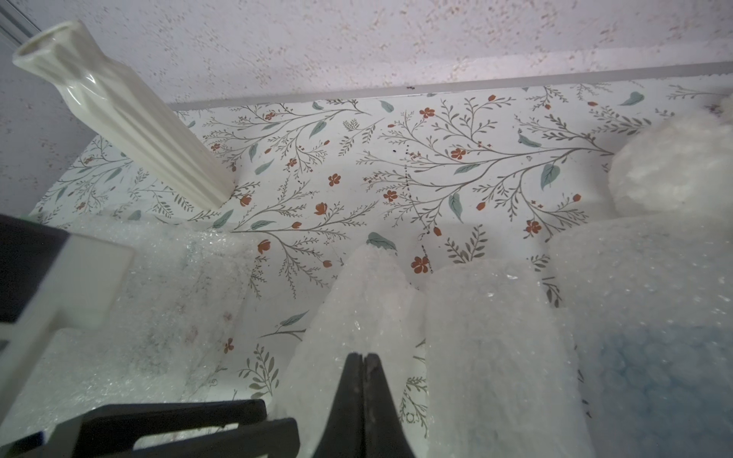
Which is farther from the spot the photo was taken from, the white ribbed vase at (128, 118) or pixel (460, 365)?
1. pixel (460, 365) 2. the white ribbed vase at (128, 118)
2
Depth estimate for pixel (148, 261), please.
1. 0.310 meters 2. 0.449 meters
1
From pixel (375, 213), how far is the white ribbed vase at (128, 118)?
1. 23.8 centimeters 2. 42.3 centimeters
1
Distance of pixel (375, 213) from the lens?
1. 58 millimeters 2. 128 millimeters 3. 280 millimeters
3
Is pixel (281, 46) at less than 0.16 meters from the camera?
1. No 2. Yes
1
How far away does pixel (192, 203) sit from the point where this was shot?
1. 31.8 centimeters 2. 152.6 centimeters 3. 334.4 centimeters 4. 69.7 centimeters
1
